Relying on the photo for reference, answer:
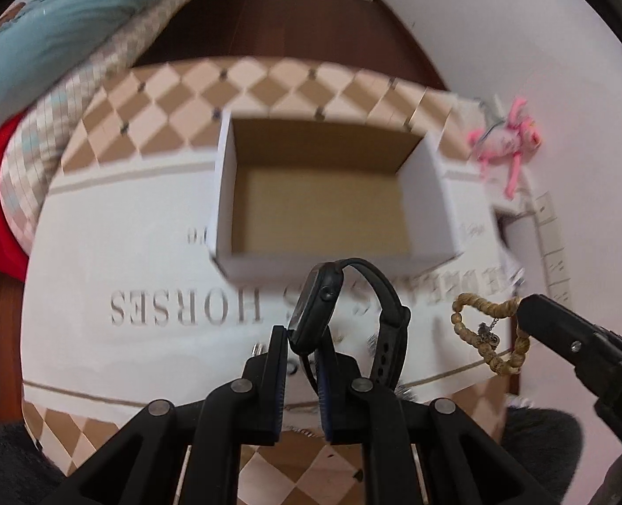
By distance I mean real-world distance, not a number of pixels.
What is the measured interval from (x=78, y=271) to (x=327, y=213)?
25.8cm

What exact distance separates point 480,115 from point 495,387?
0.88 meters

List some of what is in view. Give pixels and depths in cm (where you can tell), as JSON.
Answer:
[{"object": "black watch", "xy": [316, 305], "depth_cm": 10.1}, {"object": "open cardboard box", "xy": [332, 254]}, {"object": "tabletop", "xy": [76, 280], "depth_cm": 19.1}, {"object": "bead bracelet", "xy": [488, 333]}]

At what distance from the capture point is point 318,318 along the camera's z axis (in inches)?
4.00

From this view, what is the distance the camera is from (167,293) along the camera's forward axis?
0.21 m

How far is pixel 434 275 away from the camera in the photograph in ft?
0.84

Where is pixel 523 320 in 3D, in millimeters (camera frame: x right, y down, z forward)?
(109, 33, 103)

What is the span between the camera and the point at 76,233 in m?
0.20

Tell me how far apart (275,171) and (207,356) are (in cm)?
18.2

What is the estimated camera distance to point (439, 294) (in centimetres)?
25.0

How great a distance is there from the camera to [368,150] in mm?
245

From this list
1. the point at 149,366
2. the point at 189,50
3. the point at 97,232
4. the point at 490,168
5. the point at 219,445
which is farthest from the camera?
the point at 189,50

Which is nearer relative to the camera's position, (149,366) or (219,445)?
(219,445)

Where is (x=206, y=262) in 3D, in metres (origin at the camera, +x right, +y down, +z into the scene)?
(-0.090, 0.008, 0.222)

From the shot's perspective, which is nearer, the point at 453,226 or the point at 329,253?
the point at 453,226

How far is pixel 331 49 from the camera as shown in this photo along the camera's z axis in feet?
3.44

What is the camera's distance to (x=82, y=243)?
0.664 ft

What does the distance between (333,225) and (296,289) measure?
0.07m
